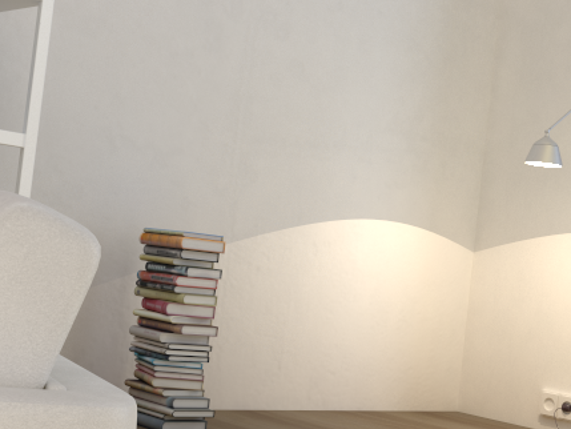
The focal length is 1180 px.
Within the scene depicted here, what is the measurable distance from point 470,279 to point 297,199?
1.25 m

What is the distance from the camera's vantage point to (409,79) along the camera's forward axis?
551cm

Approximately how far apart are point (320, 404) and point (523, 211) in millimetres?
1384

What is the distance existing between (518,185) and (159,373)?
2.36m

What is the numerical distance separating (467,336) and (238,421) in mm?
1709

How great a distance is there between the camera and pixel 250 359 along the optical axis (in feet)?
16.1

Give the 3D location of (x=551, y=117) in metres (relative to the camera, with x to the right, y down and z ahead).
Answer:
(1.25, -0.45, 5.65)

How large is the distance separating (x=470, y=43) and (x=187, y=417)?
259cm

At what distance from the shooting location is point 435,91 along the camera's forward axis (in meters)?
5.64

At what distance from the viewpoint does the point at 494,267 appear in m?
5.80

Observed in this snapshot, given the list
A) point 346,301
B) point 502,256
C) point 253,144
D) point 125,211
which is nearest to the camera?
point 125,211

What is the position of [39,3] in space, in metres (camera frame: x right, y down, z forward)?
(-0.77, -0.66, 3.64)

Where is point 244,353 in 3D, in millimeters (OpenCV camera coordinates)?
(-172, 575, 4893)

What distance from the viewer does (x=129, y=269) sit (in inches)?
176

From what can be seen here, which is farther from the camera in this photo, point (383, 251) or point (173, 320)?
point (383, 251)

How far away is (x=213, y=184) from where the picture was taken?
474 centimetres

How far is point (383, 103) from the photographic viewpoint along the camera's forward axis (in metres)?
5.40

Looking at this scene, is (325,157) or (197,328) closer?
(197,328)

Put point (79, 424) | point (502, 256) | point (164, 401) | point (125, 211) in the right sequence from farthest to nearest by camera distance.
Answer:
point (502, 256), point (125, 211), point (164, 401), point (79, 424)

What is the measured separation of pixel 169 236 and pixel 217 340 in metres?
0.81

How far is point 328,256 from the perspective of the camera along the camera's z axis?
17.1 ft

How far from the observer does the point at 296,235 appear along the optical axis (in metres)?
5.06
